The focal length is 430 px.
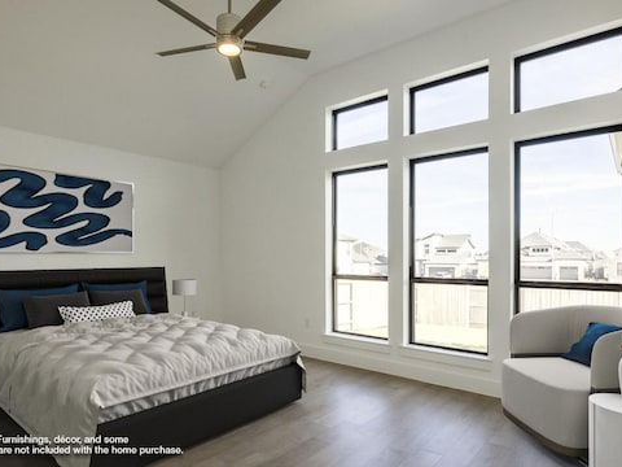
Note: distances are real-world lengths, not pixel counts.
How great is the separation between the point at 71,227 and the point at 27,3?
248 cm

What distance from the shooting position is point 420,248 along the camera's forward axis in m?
4.92

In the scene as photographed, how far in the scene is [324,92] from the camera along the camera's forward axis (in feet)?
18.3

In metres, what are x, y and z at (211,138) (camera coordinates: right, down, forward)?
(-1.42, -1.36, 6.13)

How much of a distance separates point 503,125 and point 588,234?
125 centimetres

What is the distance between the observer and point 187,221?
640 centimetres

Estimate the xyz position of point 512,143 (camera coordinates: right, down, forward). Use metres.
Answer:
(1.93, -0.86, 4.20)

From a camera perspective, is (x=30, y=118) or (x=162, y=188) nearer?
(x=30, y=118)

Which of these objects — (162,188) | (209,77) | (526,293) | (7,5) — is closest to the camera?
(7,5)

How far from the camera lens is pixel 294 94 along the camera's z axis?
5917 mm

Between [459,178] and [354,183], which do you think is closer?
[459,178]

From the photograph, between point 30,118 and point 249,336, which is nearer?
point 249,336

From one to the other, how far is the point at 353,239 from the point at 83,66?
3.58m

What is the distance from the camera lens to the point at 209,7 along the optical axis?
3964mm

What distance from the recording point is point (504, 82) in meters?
4.22

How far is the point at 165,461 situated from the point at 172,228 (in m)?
3.89

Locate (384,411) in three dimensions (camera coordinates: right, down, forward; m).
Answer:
(0.62, 1.52, 3.70)

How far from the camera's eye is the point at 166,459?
2.82 metres

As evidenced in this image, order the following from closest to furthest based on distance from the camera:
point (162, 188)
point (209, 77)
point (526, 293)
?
point (526, 293), point (209, 77), point (162, 188)

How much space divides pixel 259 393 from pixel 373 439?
960mm

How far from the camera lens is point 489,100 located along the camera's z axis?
14.2ft

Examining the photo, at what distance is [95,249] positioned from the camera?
5.31 meters

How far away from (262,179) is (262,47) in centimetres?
318
